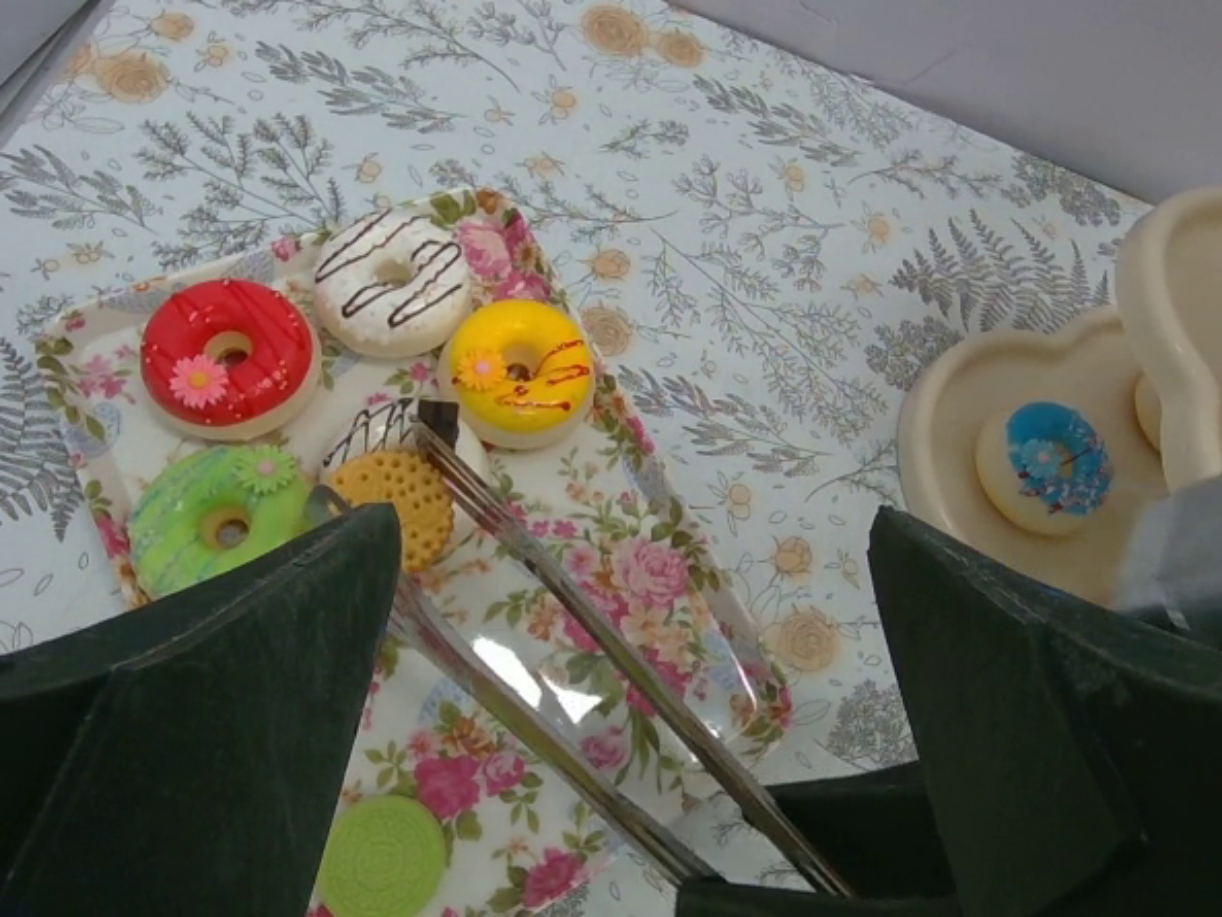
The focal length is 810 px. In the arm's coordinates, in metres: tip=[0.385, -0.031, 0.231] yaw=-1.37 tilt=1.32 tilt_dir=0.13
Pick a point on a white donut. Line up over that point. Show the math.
White donut: pixel (392, 273)
Going straight down, the gripper lands at: (506, 675)
Gap right in the image ~ -0.067 m
Gap up in the image ~ 0.166 m
Image right, in the arm's axes = (cos(yaw), sin(yaw)) = (cos(-1.37), sin(-1.37)) = (0.199, -0.980)
Image up, in the arm's axes = (-sin(yaw), cos(yaw)) = (0.980, 0.199)
Move = gap right * image right + gap up * image up = -0.067 * (0.199, -0.980) + 0.166 * (0.980, 0.199) = (0.149, 0.099) m
Target = tip + move = (0.385, -0.031) + (0.149, 0.099) = (0.534, 0.068) m
Distance to move = sqrt(0.149**2 + 0.099**2) = 0.179 m
Lined up before moving (within 0.02 m)? 0.179 >= 0.02, so no
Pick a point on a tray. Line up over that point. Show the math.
Tray: pixel (592, 493)
Going straight down, the gripper lands at: (506, 675)
Gap right in the image ~ 0.032 m
Gap up in the image ~ 0.081 m
Image right, in the arm's axes = (cos(yaw), sin(yaw)) = (cos(-1.37), sin(-1.37)) = (0.199, -0.980)
Image up, in the arm's axes = (-sin(yaw), cos(yaw)) = (0.980, 0.199)
Move = gap right * image right + gap up * image up = 0.032 * (0.199, -0.980) + 0.081 * (0.980, 0.199) = (0.086, -0.015) m
Target = tip + move = (0.385, -0.031) + (0.086, -0.015) = (0.471, -0.046) m
Distance to move = sqrt(0.086**2 + (-0.015)**2) = 0.087 m
Lined up before moving (within 0.02 m)? 0.087 >= 0.02, so no
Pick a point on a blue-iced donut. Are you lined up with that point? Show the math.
Blue-iced donut: pixel (1041, 458)
Going straight down, the gripper lands at: (506, 675)
Gap right in the image ~ 0.247 m
Gap up in the image ~ 0.108 m
Image right, in the arm's axes = (cos(yaw), sin(yaw)) = (cos(-1.37), sin(-1.37)) = (0.199, -0.980)
Image up, in the arm's axes = (-sin(yaw), cos(yaw)) = (0.980, 0.199)
Move = gap right * image right + gap up * image up = 0.247 * (0.199, -0.980) + 0.108 * (0.980, 0.199) = (0.155, -0.221) m
Target = tip + move = (0.385, -0.031) + (0.155, -0.221) = (0.540, -0.252) m
Distance to move = sqrt(0.155**2 + (-0.221)**2) = 0.270 m
Lined up (within 0.02 m)? 0.270 >= 0.02, so no
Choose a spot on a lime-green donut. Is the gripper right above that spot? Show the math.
Lime-green donut: pixel (221, 493)
Going straight down, the gripper lands at: (506, 675)
Gap right in the image ~ -0.114 m
Gap up in the image ~ 0.056 m
Image right, in the arm's axes = (cos(yaw), sin(yaw)) = (cos(-1.37), sin(-1.37)) = (0.199, -0.980)
Image up, in the arm's axes = (-sin(yaw), cos(yaw)) = (0.980, 0.199)
Move = gap right * image right + gap up * image up = -0.114 * (0.199, -0.980) + 0.056 * (0.980, 0.199) = (0.032, 0.123) m
Target = tip + move = (0.385, -0.031) + (0.032, 0.123) = (0.417, 0.092) m
Distance to move = sqrt(0.032**2 + 0.123**2) = 0.127 m
Lined up (within 0.02 m)? 0.127 >= 0.02, so no
